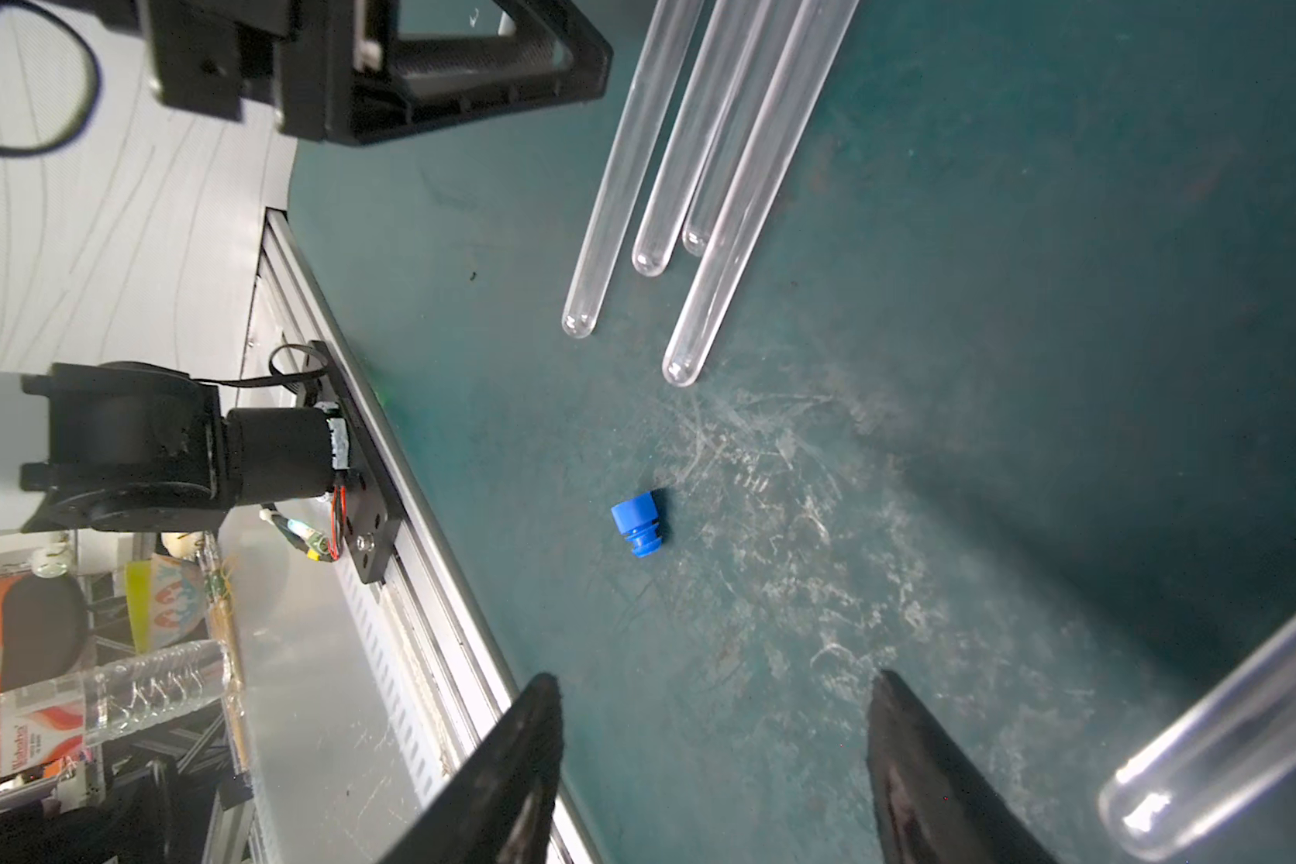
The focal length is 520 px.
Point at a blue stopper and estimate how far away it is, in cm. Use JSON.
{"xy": [633, 514], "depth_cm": 20.0}
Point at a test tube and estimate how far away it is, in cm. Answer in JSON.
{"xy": [653, 63], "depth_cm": 20.7}
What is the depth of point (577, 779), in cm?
23.4
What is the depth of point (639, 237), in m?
0.21
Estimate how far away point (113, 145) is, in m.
0.43
